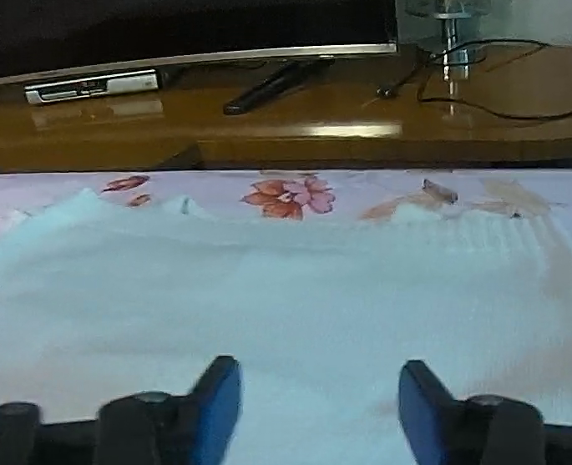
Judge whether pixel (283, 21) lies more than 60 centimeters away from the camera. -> yes
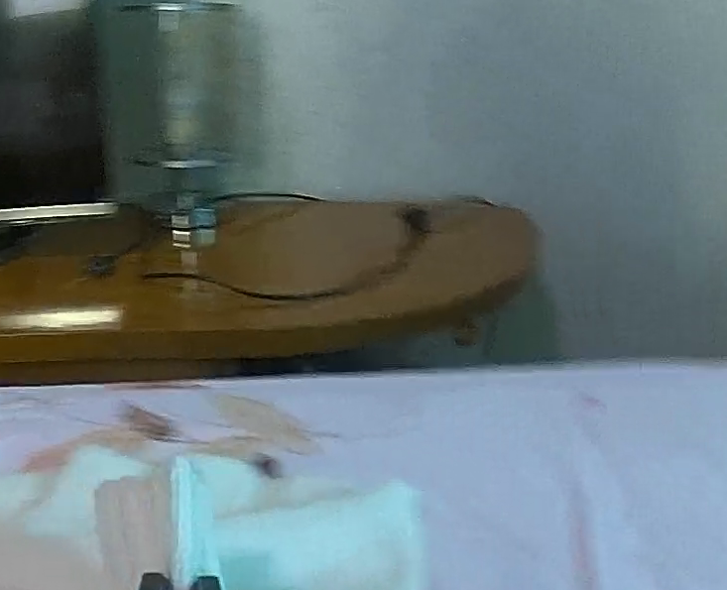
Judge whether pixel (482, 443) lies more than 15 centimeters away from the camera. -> yes
